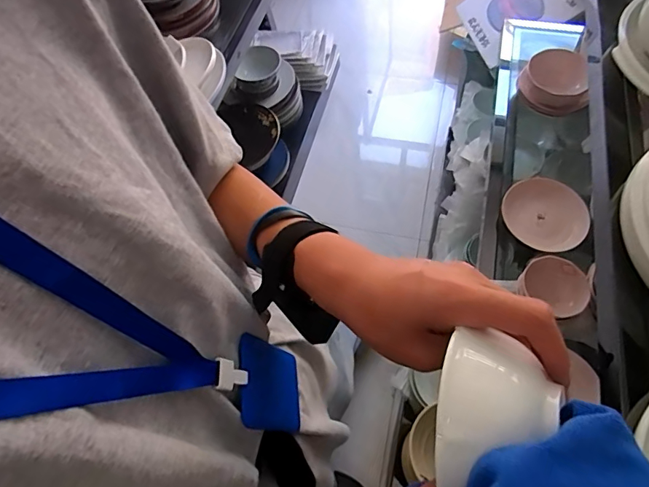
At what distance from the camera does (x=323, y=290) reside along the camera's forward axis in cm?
31.8

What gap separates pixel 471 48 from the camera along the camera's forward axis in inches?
56.68

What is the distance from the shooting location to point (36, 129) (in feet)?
0.673

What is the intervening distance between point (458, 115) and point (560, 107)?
1.564 ft

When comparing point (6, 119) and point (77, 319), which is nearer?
point (6, 119)

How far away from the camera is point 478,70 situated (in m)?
1.439

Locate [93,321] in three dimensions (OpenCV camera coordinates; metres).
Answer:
(-0.116, 0.039, 0.237)

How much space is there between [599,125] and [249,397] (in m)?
0.577

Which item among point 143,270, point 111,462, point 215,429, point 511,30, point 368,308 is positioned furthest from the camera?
point 511,30

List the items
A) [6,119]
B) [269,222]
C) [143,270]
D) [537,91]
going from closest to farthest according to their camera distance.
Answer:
[6,119] < [143,270] < [269,222] < [537,91]

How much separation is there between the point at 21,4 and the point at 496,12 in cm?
147.1

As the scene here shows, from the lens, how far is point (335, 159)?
228.2 centimetres

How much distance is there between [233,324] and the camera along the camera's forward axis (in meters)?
0.339

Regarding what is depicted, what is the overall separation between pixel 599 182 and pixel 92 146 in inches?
25.02

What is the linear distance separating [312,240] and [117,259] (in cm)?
14.1

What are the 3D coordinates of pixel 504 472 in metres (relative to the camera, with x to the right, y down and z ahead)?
(0.083, 0.104, 0.206)

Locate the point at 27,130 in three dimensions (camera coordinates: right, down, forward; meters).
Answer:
(-0.131, -0.051, 0.201)

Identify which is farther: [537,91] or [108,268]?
[537,91]

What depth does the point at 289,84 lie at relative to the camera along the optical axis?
165.1cm

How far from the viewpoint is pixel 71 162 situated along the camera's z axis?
0.216 m

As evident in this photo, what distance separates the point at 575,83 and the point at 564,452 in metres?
0.997

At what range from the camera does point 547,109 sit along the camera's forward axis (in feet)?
3.250

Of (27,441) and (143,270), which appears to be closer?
(27,441)
